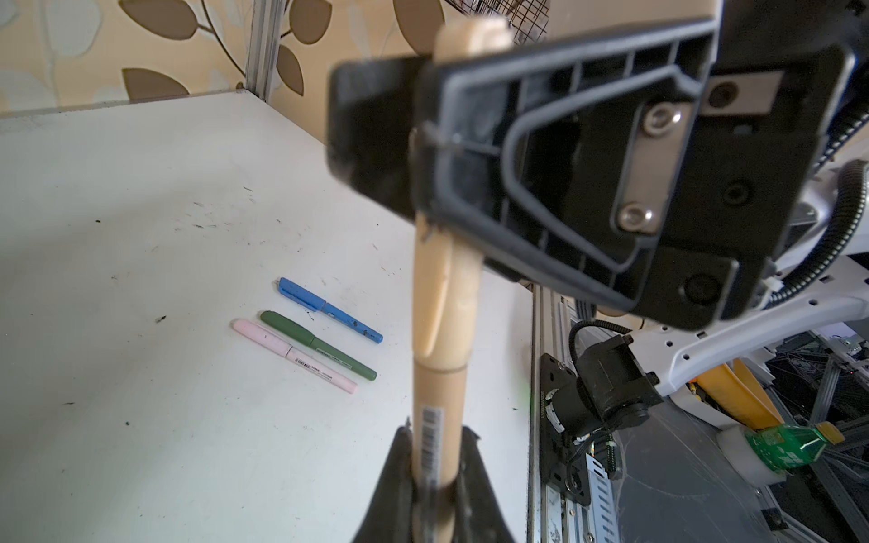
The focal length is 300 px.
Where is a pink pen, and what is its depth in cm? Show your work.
Position in the image: (242, 326)
Edge pixels: (234, 321), (356, 389)
Apparent size = sqrt((356 - 234)^2 + (389 - 321)^2) = 140 px
Physical size: about 13.9 cm
Distance = focal length * physical size / apparent size = 300 * 13.9 / 140 = 29.8 cm
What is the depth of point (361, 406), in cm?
32.3
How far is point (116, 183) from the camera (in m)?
0.345
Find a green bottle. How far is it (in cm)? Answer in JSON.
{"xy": [789, 447], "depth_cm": 55.6}
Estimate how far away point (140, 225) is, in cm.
32.8
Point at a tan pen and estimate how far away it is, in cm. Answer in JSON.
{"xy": [439, 436], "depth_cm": 6.6}
